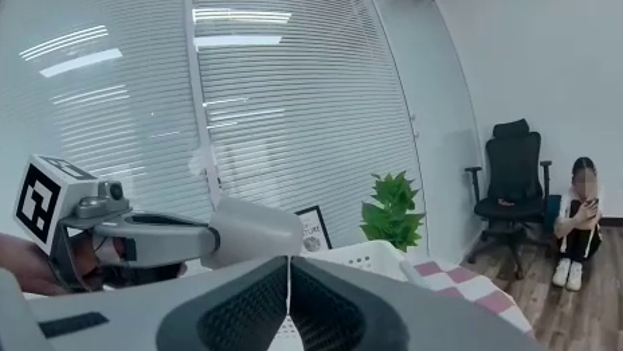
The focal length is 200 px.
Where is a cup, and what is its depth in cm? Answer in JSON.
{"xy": [258, 229], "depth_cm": 17.2}
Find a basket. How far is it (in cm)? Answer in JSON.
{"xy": [356, 258], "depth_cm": 35.4}
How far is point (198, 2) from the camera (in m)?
0.68
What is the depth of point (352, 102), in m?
0.92
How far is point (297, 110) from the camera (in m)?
0.81
